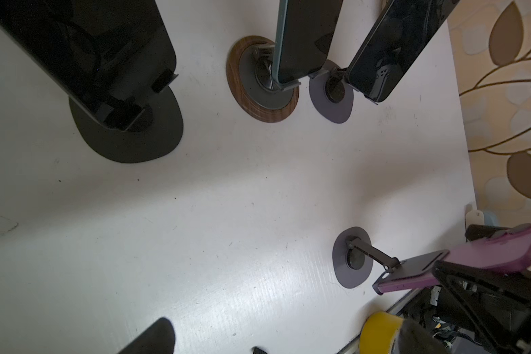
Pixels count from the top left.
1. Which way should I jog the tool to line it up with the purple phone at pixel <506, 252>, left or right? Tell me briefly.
Should be right.
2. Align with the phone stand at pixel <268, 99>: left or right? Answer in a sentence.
I'm going with left.
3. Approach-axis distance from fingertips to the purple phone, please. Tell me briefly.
About 8.6 cm.
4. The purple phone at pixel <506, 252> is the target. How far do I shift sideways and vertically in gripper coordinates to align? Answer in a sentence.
Move the gripper 17.9 cm to the right and 2.9 cm down.
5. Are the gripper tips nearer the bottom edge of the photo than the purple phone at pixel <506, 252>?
Yes.
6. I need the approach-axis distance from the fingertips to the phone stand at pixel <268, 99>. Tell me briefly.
Something like 22.3 cm.
